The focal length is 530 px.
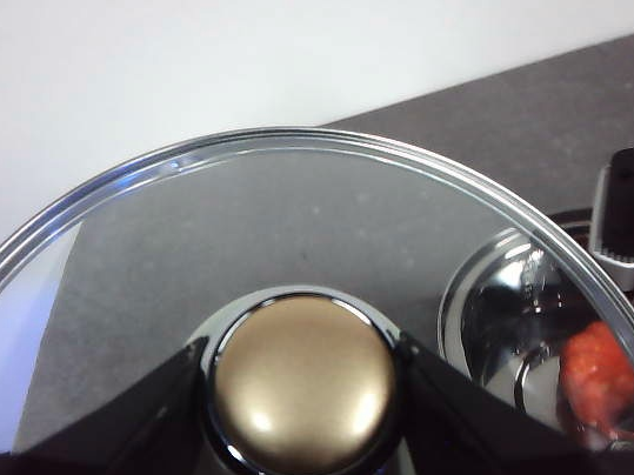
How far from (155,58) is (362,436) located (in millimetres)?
753

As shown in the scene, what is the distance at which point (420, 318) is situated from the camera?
539mm

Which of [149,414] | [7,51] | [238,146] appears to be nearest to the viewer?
[149,414]

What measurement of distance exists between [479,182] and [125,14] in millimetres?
653

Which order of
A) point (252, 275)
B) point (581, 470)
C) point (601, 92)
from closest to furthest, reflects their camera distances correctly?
point (581, 470), point (252, 275), point (601, 92)

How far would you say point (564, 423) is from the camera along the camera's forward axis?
1.219ft

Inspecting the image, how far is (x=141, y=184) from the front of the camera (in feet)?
0.637

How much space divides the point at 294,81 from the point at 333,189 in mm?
192

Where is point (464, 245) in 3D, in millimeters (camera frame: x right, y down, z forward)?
(166, 9, 610)

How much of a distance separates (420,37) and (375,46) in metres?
0.068

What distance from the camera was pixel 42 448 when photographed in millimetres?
80

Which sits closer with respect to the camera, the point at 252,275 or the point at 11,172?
the point at 252,275

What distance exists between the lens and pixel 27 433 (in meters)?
0.572

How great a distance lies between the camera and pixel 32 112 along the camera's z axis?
0.774 metres

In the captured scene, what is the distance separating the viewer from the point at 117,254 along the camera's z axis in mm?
759

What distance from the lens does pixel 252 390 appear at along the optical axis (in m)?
0.102

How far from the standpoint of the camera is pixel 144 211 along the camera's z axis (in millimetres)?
825

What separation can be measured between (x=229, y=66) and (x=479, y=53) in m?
0.383

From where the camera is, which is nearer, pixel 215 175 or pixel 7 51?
pixel 7 51

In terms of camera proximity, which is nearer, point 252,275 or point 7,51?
point 252,275

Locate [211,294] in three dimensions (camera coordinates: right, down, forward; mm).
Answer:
(-130, 70, 650)

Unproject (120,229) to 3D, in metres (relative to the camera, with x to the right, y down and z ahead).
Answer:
(-0.297, -0.012, 0.802)

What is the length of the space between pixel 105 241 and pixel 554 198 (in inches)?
24.25
